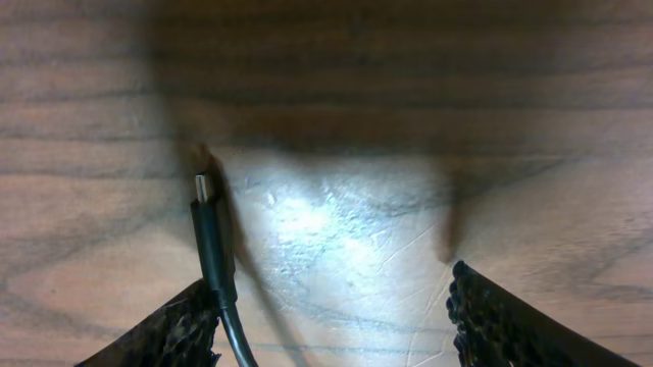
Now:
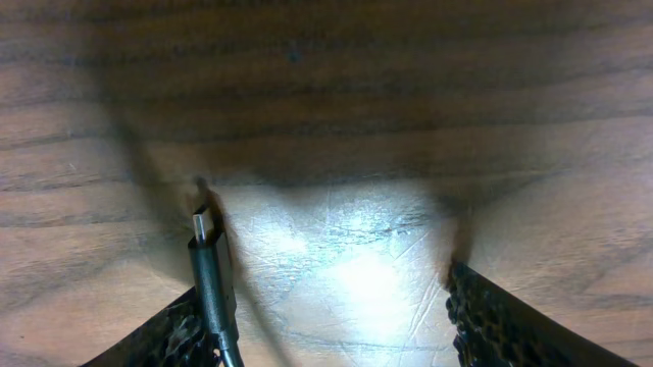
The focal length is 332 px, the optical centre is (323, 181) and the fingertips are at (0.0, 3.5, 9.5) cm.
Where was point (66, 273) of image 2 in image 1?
[109, 228]
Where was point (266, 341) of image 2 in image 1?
[267, 312]
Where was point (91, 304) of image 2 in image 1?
[125, 262]
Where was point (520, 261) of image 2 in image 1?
[535, 245]
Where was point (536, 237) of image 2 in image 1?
[551, 221]
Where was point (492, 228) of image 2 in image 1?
[511, 210]
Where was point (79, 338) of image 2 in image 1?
[107, 298]
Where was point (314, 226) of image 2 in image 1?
[317, 200]
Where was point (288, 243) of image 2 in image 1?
[291, 214]
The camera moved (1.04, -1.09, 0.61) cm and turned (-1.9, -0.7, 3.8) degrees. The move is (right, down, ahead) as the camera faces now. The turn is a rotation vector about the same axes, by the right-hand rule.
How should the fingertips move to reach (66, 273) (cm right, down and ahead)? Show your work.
Same point in image 1: (109, 228)
Lens distortion: small
Without the rotation = (109, 228) rotated by (1.9, 0.7, -3.8) degrees = (119, 230)
Shift in x = 119 - 66 = 53 px
Pixels from centre = 119 - 323 = -204 px
Depth = (focal length * move right - pixels from centre * move ahead) / shift = (332 * 1.04 - (-204) * 0.61) / 53 = (345.28 - (-124.44)) / 53 = 469.72 / 53 = 8.9 cm
Right of the camera = (x - centre x) * depth / focal length = (66 - 323) * 8.9 / 332 = -6.9 cm
Down from the camera = (y - centre y) * depth / focal length = (273 - 181) * 8.9 / 332 = 2.5 cm
From the fingertips = (right, down, depth) - fingertips = (-6.9, 2.5, 8.9) - (0.0, 3.5, 9.5) = (-6.9, -1.0, -0.6) cm
If I closed now, would that point be between the fingertips? no
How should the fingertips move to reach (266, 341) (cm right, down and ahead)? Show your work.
Same point in image 1: (267, 312)
Lens distortion: small
Without the rotation = (267, 312) rotated by (1.9, 0.7, -3.8) degrees = (280, 302)
Shift in y = 302 - 341 = -39 px
Pixels from centre = 302 - 181 = 121 px
Depth = (focal length * move down - pixels from centre * move ahead) / shift = (332 * (-1.09) - 121 * 0.61) / (-39) = (-361.88 - 73.81) / (-39) = -435.69 / (-39) = 11.2 cm
Right of the camera = (x - centre x) * depth / focal length = (266 - 323) * 11.2 / 332 = -1.9 cm
Down from the camera = (y - centre y) * depth / focal length = (341 - 181) * 11.2 / 332 = 5.4 cm
From the fingertips = (right, down, depth) - fingertips = (-1.9, 5.4, 11.2) - (0.0, 3.5, 9.5) = (-1.9, 1.9, 1.7) cm
If I closed now, would that point be between the fingertips? no
